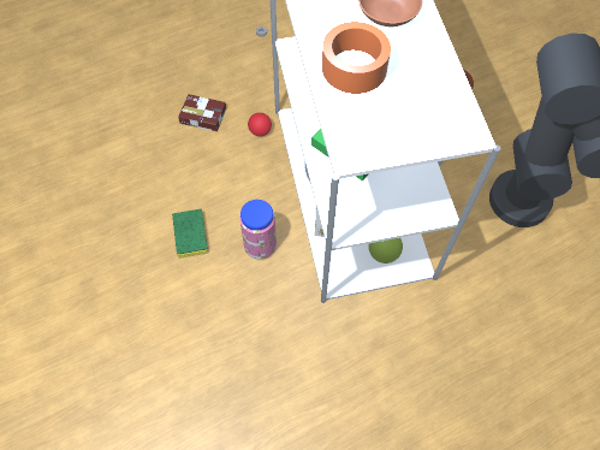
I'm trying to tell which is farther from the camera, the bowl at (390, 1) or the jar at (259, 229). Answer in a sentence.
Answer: I think the jar.
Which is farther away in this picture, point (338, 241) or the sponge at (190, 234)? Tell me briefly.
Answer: The sponge at (190, 234), I'd say.
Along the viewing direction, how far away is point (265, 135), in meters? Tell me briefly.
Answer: Approximately 1.53 m.
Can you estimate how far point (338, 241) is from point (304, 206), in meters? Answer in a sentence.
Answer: I get 0.32 m.
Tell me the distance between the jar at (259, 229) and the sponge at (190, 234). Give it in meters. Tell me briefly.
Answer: Estimated: 0.20 m.
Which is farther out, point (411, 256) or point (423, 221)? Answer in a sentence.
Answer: Point (411, 256) is further away.
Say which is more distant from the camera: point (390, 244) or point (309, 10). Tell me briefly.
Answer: Point (390, 244), I'd say.
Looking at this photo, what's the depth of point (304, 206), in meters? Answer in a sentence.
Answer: I'd say 1.44 m.
